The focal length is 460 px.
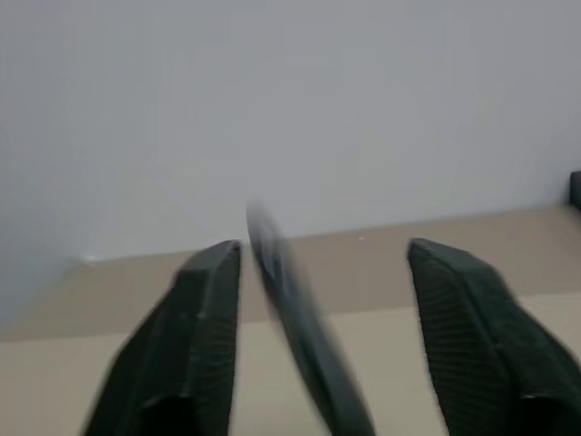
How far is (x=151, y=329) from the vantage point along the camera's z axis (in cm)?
6.8

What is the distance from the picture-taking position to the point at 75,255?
0.662m

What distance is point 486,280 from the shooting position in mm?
73

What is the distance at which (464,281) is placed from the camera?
7.3 centimetres

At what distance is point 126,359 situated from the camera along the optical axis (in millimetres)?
66

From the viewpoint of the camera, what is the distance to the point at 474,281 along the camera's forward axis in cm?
7.3

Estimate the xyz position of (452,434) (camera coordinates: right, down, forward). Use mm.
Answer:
(28, 38, 80)

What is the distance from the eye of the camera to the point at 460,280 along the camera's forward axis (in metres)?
0.074

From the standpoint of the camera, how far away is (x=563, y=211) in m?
0.546

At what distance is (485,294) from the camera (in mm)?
71

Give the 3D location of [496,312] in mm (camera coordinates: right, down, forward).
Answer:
(30, 14, 67)

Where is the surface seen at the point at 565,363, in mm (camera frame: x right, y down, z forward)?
(38, 20, 62)
